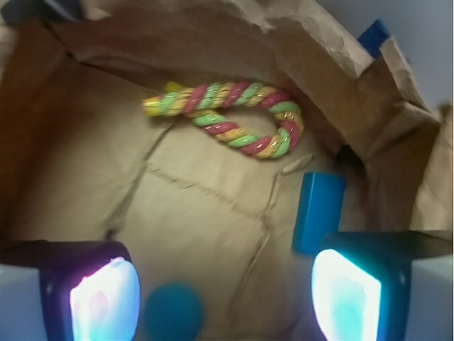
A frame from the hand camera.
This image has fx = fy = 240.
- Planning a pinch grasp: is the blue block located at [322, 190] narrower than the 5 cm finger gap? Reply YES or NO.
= YES
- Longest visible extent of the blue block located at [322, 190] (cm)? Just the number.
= 6.3
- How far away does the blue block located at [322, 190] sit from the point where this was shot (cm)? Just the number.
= 18.2
